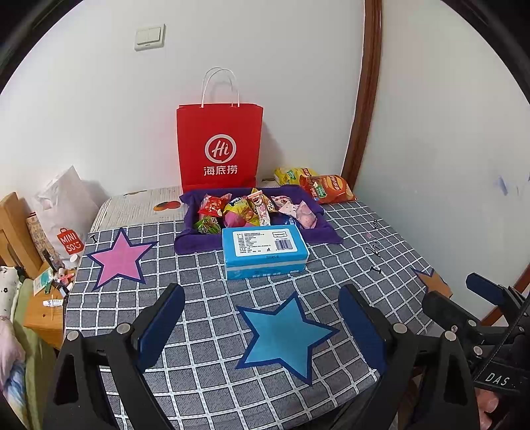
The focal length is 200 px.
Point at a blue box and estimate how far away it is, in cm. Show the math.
Position in the image: (267, 250)
Endpoints: (224, 254), (306, 246)
Size in pixels = sqrt((306 - 224)**2 + (254 - 246)**2) = 82 px
Physical size ~ 15.5 cm
Depth = focal length * physical size / size in pixels = 200 * 15.5 / 82 = 37.8 cm
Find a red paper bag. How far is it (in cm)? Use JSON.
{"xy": [218, 136], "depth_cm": 48.0}
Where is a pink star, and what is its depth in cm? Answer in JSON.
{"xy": [120, 260], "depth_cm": 36.5}
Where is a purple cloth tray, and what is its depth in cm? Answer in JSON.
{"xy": [190, 240], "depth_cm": 40.2}
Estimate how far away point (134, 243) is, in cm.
41.0
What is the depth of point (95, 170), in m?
0.48
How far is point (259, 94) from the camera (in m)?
0.55
